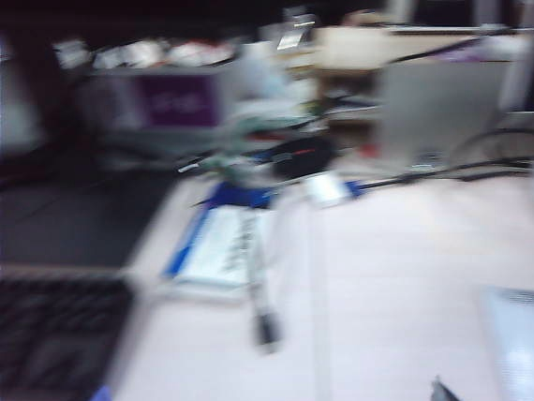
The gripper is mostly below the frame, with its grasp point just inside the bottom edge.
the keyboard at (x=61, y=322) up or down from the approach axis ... down
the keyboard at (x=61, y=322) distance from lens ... 41 centimetres
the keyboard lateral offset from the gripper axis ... 23 centimetres left
